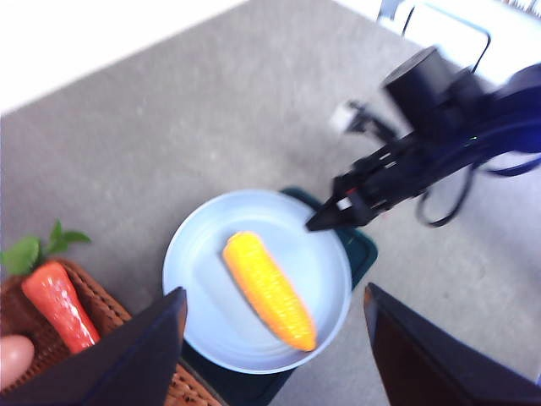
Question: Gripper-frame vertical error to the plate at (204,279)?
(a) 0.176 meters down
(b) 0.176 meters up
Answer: a

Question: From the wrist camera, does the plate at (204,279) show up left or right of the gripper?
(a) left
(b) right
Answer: a

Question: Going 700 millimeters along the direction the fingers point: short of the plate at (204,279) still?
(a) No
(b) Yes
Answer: a

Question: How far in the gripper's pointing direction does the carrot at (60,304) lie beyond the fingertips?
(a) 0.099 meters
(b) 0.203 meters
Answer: b

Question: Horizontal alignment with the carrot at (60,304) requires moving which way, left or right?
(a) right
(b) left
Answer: b

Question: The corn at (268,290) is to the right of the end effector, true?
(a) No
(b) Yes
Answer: a

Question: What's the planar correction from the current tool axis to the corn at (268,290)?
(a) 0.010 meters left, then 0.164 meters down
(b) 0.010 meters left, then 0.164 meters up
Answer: a

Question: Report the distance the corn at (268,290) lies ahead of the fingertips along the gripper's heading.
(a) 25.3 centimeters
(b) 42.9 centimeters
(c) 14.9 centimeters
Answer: a

